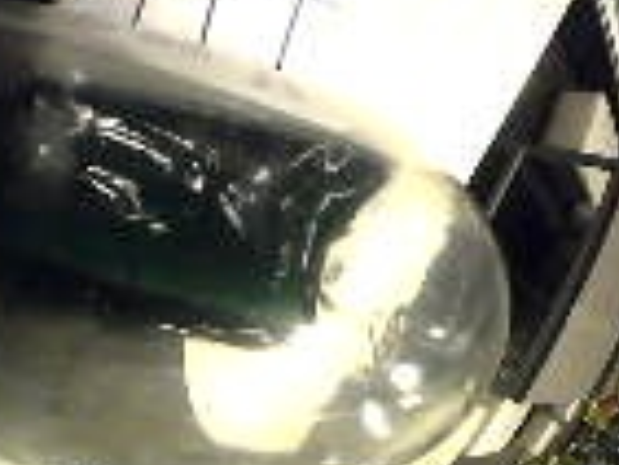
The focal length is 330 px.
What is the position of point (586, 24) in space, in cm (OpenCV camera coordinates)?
(159.3, -129.9, 134.2)

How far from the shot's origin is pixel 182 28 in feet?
0.710

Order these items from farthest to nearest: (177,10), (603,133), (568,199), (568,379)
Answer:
(568,199), (603,133), (568,379), (177,10)

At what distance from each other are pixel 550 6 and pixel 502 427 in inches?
97.16

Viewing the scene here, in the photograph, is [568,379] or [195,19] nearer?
[195,19]

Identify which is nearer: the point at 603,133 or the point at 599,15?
the point at 599,15

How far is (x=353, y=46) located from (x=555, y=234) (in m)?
2.271

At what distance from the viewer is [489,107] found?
1.321ft

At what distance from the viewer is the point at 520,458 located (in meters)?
3.398

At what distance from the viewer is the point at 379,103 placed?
0.333 meters

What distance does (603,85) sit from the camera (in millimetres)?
1564

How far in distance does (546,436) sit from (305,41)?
4.819 metres

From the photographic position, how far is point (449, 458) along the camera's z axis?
62.24 inches

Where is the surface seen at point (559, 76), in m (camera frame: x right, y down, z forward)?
(1.463, -0.967, 1.527)

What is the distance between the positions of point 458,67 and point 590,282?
945 millimetres

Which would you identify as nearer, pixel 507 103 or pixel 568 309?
pixel 507 103

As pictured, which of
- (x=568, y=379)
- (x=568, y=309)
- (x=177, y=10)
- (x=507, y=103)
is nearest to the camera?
(x=177, y=10)

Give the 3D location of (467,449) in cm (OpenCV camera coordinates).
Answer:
(93.0, 141.8, 174.5)

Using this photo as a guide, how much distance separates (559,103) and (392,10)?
1.756 metres

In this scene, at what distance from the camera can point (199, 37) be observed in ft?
0.722

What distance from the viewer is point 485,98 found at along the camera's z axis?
0.395 metres

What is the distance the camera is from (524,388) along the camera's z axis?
83.5 cm

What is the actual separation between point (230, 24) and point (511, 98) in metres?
0.410
